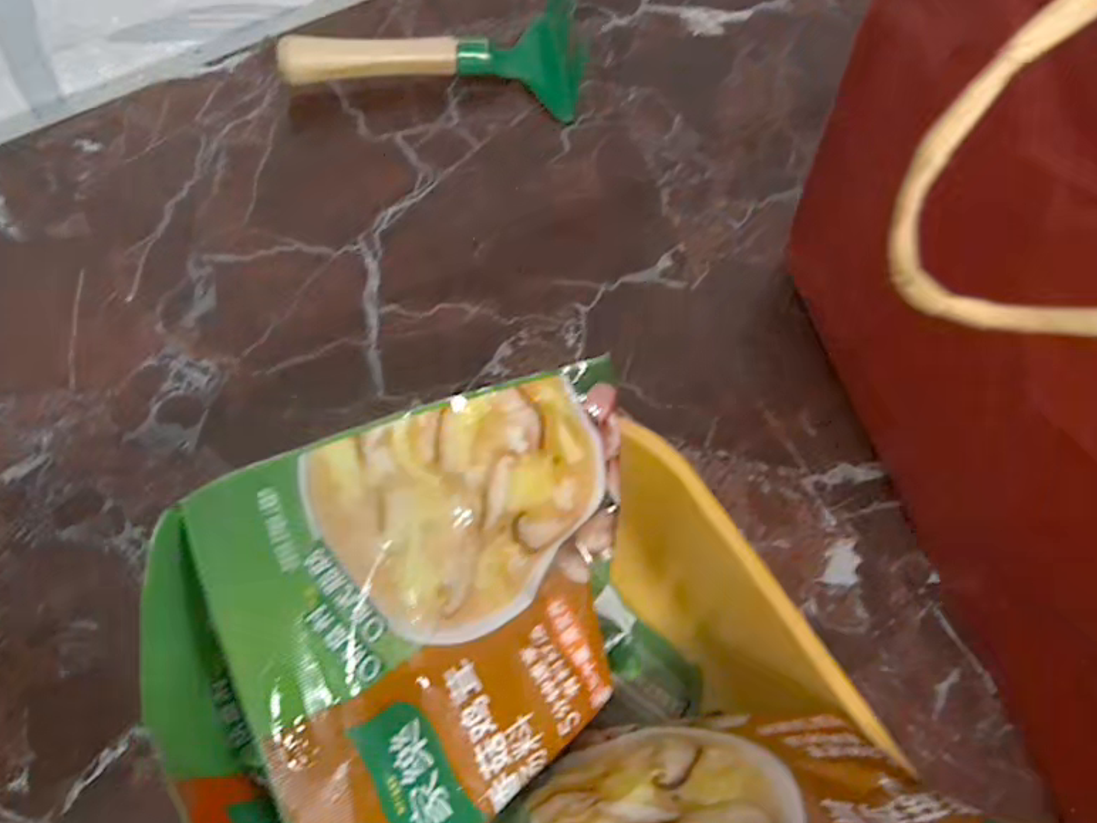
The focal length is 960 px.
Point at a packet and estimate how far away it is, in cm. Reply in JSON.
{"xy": [398, 553], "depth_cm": 26.9}
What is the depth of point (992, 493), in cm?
32.7
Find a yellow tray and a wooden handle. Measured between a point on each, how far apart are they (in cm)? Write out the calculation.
Yellow tray: pixel (692, 577), depth ≈ 34.9 cm
Wooden handle: pixel (313, 56), depth ≈ 46.9 cm
Difference across the image ≈ 27.3 cm
Depth difference = 46.9 − 34.9 = 12.0 cm
Straight-line distance = √(difference across the image² + depth difference²) = √(27.3² + 12.0²) = 29.8 cm
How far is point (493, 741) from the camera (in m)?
0.284
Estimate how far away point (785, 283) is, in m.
0.448
